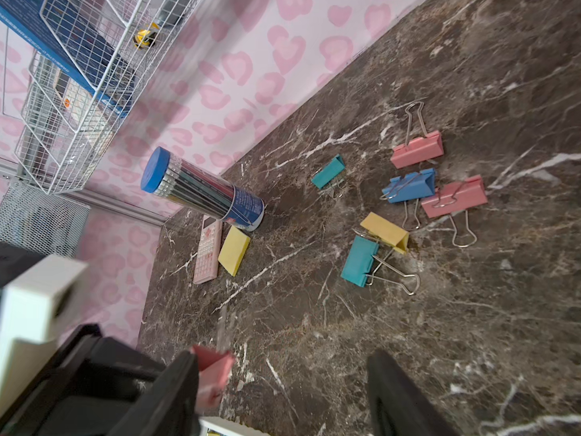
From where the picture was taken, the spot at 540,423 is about 19.5 centimetres away.
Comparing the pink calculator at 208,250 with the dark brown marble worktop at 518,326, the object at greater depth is the pink calculator.
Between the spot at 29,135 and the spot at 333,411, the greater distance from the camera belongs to the spot at 29,135.
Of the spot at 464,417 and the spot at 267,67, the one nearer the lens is the spot at 464,417.
